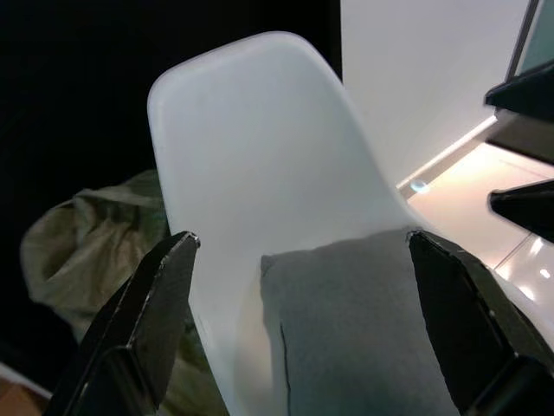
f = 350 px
the spot at pixel (340, 160) distance from lens (inches): 21.6
the spot at pixel (121, 349) depth (from camera) (inches): 2.6
the spot at pixel (318, 119) / the spot at pixel (197, 148) distance (inches): 7.3
the spot at pixel (188, 100) ↔ the spot at pixel (340, 160) distance (inches): 9.5
